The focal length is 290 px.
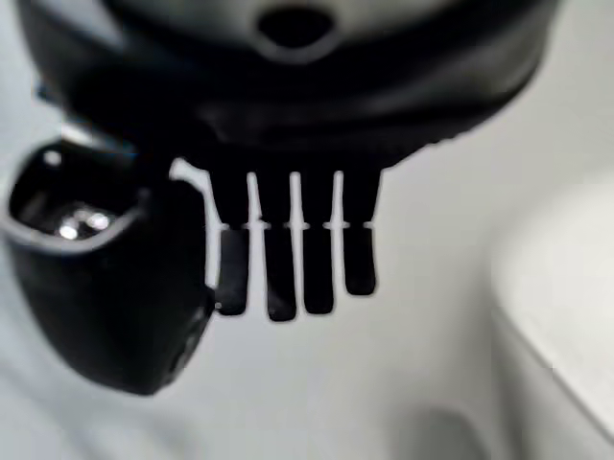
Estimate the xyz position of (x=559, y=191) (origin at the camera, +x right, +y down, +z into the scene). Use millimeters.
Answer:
(264, -50, 300)

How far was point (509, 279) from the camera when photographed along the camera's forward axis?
0.947 feet

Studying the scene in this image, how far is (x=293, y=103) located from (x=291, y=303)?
0.285 ft

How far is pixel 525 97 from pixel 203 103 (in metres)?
0.394

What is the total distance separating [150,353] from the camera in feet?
0.230

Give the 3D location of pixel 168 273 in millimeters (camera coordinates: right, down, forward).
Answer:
(-32, 8, 67)

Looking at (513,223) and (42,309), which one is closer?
(42,309)

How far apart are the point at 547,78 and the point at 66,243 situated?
447 mm

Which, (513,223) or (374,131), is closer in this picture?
(374,131)

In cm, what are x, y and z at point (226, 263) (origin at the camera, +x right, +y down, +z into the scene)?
(-2.9, 0.9, 10.7)

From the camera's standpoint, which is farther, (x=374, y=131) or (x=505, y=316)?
(x=505, y=316)

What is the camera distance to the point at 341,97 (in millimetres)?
51

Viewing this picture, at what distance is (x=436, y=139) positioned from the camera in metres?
0.068

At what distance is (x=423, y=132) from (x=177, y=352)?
8.2 cm

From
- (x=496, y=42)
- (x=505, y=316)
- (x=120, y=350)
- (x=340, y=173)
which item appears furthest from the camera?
(x=505, y=316)

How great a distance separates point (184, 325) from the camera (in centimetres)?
7.6

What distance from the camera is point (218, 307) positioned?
0.342 ft

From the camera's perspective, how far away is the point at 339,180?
0.421ft

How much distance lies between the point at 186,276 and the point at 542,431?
1.132 ft

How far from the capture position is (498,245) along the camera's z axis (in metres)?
0.297

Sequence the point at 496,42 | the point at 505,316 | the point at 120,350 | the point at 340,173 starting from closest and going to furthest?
1. the point at 496,42
2. the point at 120,350
3. the point at 340,173
4. the point at 505,316

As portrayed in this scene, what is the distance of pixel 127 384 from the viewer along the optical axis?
0.237ft

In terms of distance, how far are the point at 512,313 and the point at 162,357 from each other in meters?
0.317
